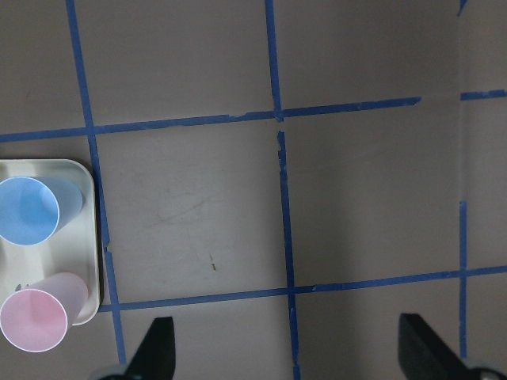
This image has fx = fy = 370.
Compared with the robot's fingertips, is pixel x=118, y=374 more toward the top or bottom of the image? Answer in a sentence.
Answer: Pixel x=118, y=374 is nearer the bottom of the image than the robot's fingertips.
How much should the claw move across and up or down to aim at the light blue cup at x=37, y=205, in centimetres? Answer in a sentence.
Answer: 29.2 cm to the left and 0.5 cm up should do it.
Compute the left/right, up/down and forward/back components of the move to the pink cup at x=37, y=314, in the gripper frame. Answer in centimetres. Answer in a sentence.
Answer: Using the gripper's own axes, the move from the fingertips to the pink cup at x=37, y=314 is 29.7 cm to the left, 13.7 cm down and 29.7 cm forward.
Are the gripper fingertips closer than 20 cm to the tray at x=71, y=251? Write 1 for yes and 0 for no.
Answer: 0
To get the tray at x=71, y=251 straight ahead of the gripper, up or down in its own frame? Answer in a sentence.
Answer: To aim directly at the tray at x=71, y=251, the end effector must shift, in its own frame, down.
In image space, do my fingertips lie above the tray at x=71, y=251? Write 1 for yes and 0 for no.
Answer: 0.
